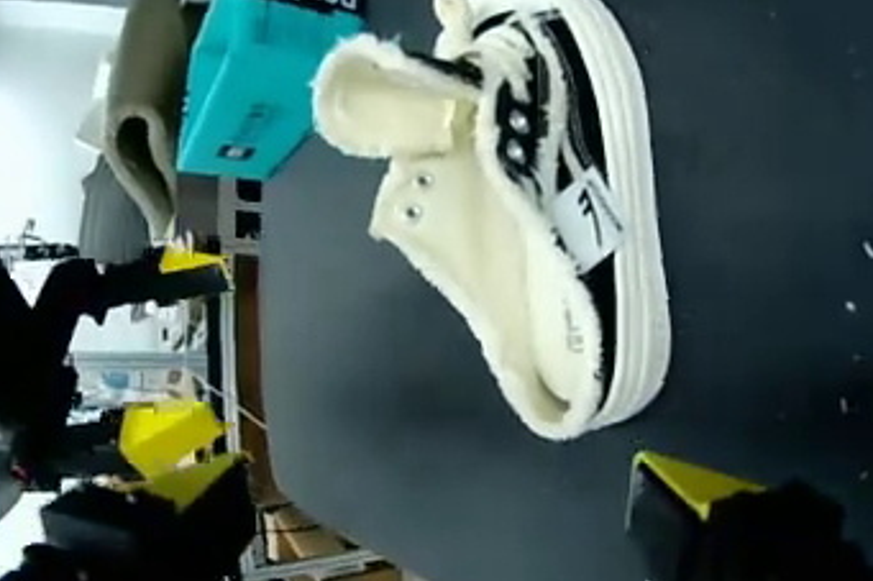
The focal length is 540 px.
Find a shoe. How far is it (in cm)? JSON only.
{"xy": [526, 206], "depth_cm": 20.3}
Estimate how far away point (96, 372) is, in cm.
145.3
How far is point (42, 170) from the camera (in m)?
2.717
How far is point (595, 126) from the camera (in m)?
0.236
